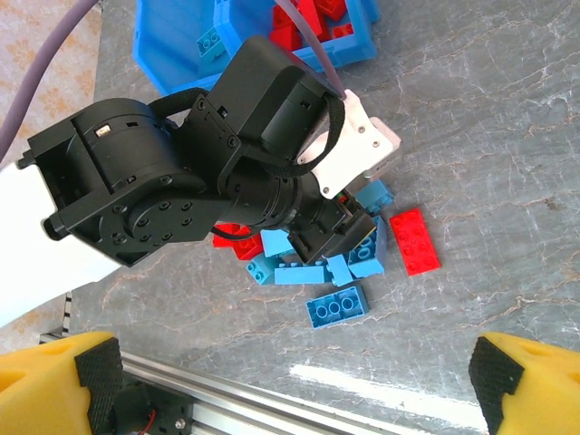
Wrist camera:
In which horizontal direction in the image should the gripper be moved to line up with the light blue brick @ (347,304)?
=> right
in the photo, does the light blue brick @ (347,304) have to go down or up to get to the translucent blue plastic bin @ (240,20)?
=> up
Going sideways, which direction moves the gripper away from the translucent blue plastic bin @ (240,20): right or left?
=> right
